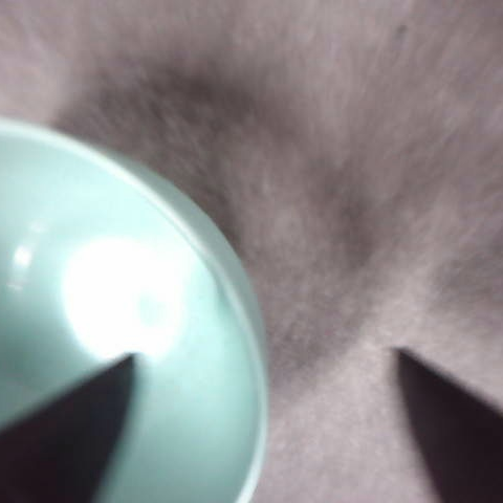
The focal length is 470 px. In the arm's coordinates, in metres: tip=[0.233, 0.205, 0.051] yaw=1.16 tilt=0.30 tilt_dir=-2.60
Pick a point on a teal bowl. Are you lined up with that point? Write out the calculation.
Teal bowl: at (70, 261)
Going straight down, the gripper lands at: (270, 363)
Gap right in the image ≈ -0.072 m
Gap up in the image ≈ 0.019 m
Image right, in the arm's axes = (cos(yaw), sin(yaw)) = (cos(1.16), sin(1.16)) = (0.399, 0.917)
Image up, in the arm's axes = (-sin(yaw), cos(yaw)) = (-0.917, 0.399)
Move = gap right * image right + gap up * image up = -0.072 * (0.399, 0.917) + 0.019 * (-0.917, 0.399) = (-0.046, -0.058) m
New position = tip + move = (0.233, 0.205) + (-0.046, -0.058) = (0.187, 0.147) m
Distance to move = sqrt((-0.046)^2 + (-0.058)^2) = 0.074 m
Lined up (within 0.02 m)? 0.074 >= 0.02, so no
